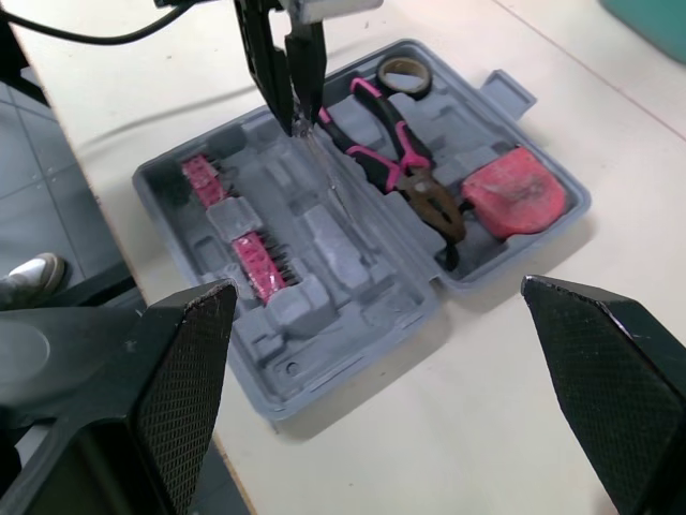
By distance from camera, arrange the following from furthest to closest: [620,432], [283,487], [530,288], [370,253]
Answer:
[370,253], [283,487], [530,288], [620,432]

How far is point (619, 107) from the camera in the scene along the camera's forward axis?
327 millimetres

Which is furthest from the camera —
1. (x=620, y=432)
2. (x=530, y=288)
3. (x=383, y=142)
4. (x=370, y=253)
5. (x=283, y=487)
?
(x=383, y=142)

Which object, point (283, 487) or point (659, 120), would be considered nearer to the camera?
point (283, 487)

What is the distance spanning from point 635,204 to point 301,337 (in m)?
0.24

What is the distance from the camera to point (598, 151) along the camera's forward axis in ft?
1.01

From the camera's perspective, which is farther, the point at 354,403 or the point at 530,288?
the point at 354,403

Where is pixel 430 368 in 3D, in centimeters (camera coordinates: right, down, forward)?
(5.0, 6.3, 24.1)

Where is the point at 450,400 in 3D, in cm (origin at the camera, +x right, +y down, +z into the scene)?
(6.0, 7.9, 23.3)

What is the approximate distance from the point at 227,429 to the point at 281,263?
10.0cm

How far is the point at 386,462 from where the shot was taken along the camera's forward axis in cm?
22.1

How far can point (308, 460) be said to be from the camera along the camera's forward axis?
0.22m

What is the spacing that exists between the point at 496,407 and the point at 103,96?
0.38m

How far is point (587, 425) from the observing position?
7.8 cm

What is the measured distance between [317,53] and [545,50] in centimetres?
23.9

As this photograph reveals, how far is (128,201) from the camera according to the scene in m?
0.30

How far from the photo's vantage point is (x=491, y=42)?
1.193 feet

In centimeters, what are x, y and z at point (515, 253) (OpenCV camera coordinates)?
(10.4, -0.4, 25.3)

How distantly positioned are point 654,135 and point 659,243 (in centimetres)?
9.8

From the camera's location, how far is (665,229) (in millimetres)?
276

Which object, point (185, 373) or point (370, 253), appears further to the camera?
point (370, 253)

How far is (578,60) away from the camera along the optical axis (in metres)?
0.35

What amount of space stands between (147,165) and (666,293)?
347 mm
